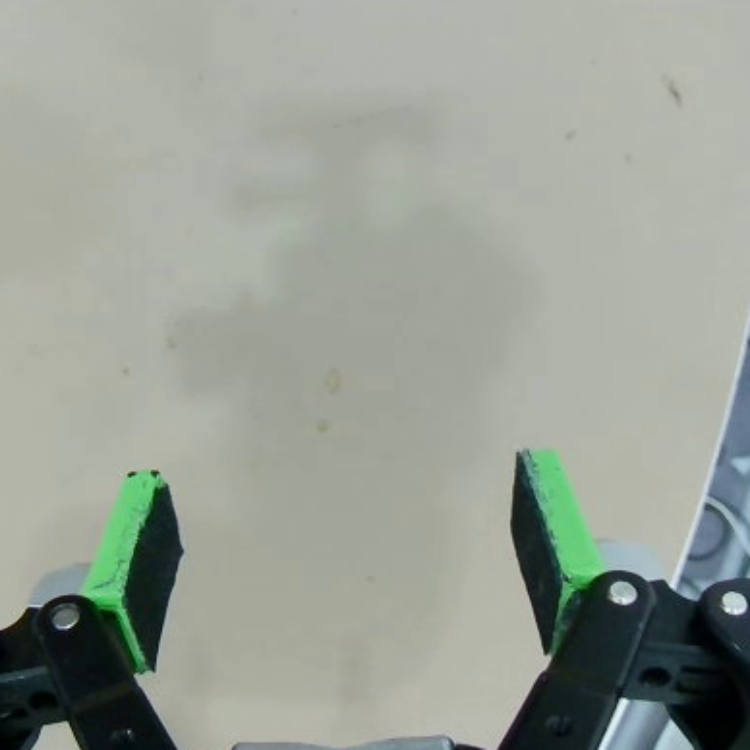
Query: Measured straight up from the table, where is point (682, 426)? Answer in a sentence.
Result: Its height is 0.000 m.
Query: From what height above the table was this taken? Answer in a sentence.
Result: The camera is at 0.316 m.
